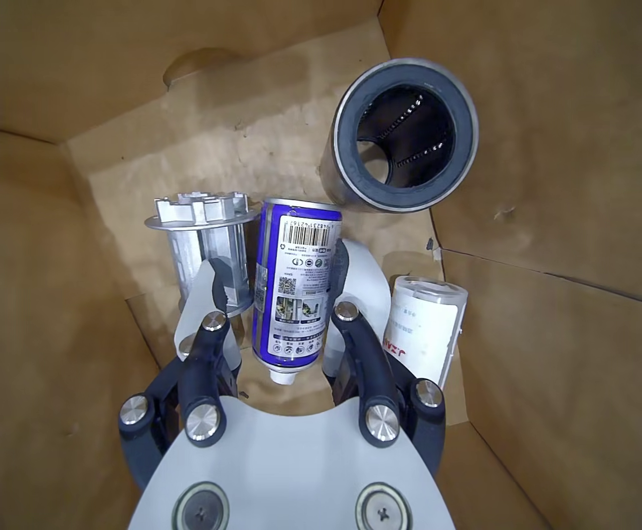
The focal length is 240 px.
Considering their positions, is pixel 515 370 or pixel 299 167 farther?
pixel 299 167

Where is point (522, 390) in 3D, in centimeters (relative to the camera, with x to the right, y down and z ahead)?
(10.6, 6.3, 10.8)

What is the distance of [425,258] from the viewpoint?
0.521 feet

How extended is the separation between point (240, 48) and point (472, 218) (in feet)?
0.495

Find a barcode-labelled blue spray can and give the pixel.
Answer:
[297, 301]

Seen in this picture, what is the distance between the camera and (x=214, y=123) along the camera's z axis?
14.7 centimetres

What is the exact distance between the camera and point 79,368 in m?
0.129

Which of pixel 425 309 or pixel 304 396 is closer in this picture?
pixel 425 309

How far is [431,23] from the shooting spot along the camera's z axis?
0.316 ft

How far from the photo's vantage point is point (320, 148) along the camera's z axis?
0.488 ft

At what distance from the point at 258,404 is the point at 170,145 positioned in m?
0.189

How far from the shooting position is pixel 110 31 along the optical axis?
0.092 m

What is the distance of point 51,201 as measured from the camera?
0.139 metres

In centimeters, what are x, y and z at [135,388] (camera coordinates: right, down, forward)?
(-11.3, 8.6, 15.9)

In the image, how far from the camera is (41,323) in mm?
116

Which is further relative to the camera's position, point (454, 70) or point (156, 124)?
point (156, 124)

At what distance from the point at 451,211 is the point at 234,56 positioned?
0.149 metres

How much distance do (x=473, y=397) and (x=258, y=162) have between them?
0.217m
